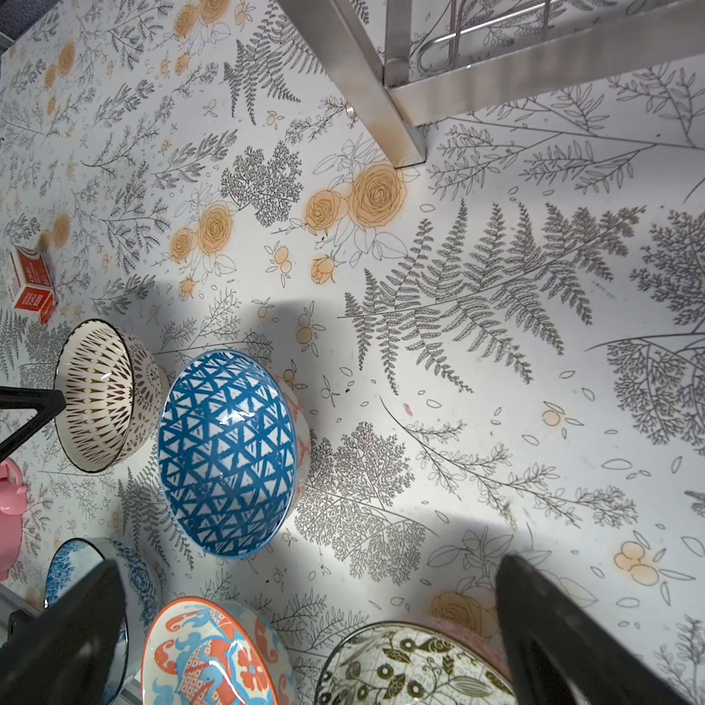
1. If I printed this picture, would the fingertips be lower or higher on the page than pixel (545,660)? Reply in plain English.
In the picture, the fingertips appear higher than pixel (545,660).
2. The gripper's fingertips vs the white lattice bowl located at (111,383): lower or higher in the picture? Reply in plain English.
The gripper's fingertips are lower in the picture.
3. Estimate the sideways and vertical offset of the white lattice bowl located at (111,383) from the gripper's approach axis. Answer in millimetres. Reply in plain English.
The gripper should go 183 mm to the left and 96 mm down.
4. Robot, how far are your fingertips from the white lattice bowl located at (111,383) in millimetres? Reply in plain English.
Roughly 325 mm.
